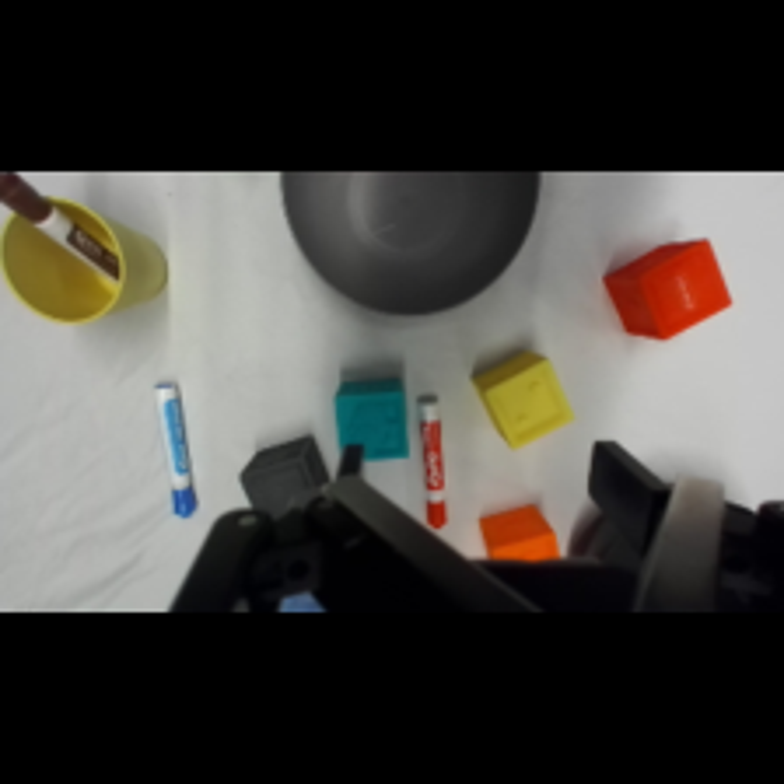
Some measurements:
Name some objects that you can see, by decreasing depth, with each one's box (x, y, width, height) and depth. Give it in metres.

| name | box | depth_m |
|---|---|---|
| orange block | [480, 508, 80, 56] | 0.385 |
| red marker | [420, 399, 28, 129] | 0.376 |
| blue marker | [158, 385, 38, 133] | 0.370 |
| dark gray bowl | [284, 172, 255, 143] | 0.351 |
| black block | [242, 438, 87, 80] | 0.346 |
| yellow block | [472, 354, 102, 94] | 0.339 |
| blue block | [336, 382, 74, 80] | 0.339 |
| red block | [606, 242, 126, 98] | 0.320 |
| yellow cup | [0, 200, 168, 126] | 0.302 |
| brown marker | [0, 172, 119, 112] | 0.237 |

